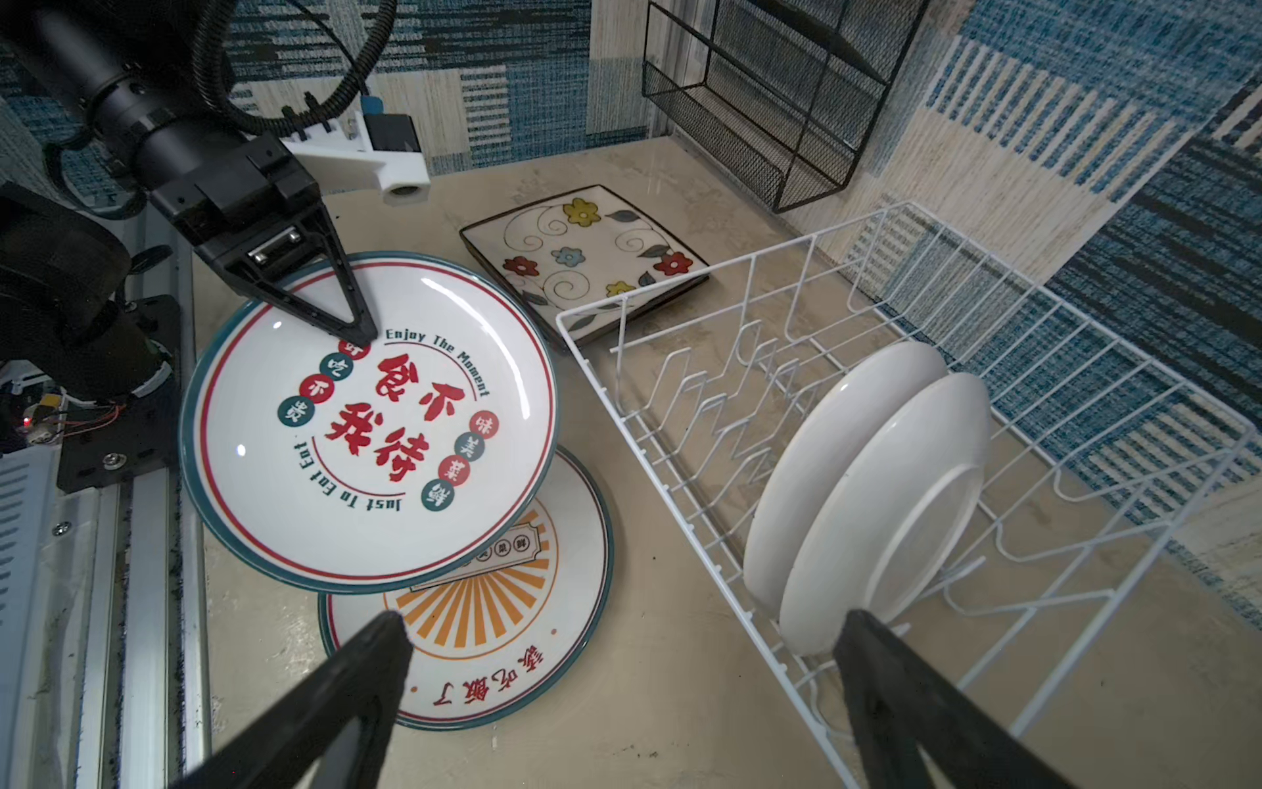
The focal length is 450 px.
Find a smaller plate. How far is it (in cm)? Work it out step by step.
Position in the image: (887, 379)
Edge pixels: (745, 581), (914, 342)
Apparent size = √((914 − 745)² + (581 − 342)²) = 293 px
Real size ≈ 16.4 cm
Distance from the camera = focal length × real size ÷ apparent size = 450 × 16.4 ÷ 293 = 25.2 cm
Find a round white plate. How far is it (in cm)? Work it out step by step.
Position in the image: (365, 461)
Edge pixels: (326, 334), (439, 575)
Apparent size = √((439 − 326)² + (575 − 334)²) = 266 px
Real size ≈ 15.9 cm
Distance from the camera = focal length × real size ÷ apparent size = 450 × 15.9 ÷ 266 = 26.9 cm
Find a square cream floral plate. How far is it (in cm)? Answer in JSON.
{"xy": [576, 248], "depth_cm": 52.3}
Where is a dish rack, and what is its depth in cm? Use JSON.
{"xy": [1115, 442], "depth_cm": 44.0}
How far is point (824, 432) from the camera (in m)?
0.234
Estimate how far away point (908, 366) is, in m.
0.249
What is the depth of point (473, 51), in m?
0.631
